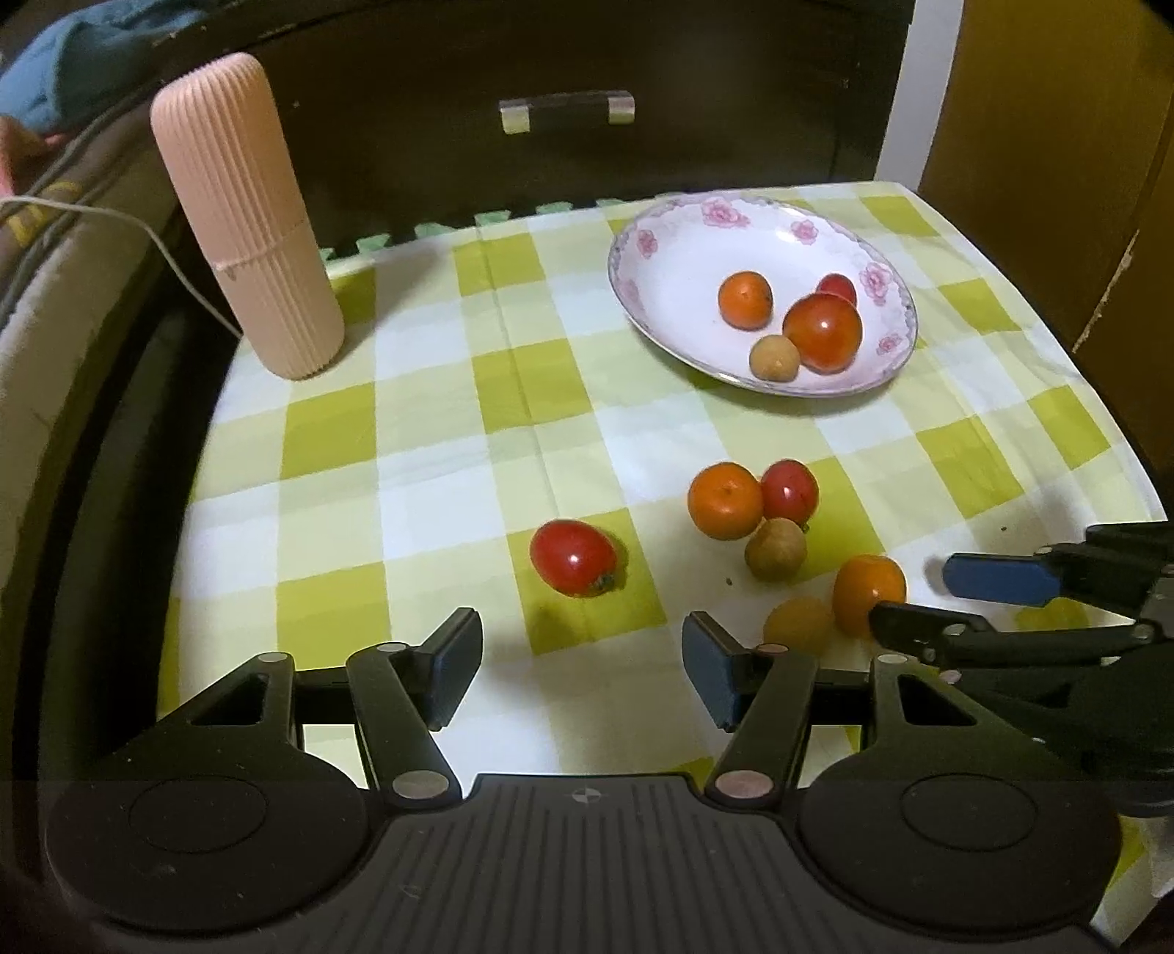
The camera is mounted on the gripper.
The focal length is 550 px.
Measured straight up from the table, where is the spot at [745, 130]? It's 0.062 metres up.
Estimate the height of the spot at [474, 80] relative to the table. It's 0.110 metres up.
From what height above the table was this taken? The camera is at 0.208 metres.
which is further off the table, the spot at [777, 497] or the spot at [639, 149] The spot at [639, 149] is higher.
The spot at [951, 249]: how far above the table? It's 0.019 metres up.
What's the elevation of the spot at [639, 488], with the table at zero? Its height is 0.000 metres.
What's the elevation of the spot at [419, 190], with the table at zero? It's 0.032 metres up.
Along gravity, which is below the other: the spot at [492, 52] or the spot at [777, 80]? The spot at [777, 80] is lower.
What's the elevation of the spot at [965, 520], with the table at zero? Its height is 0.000 metres.
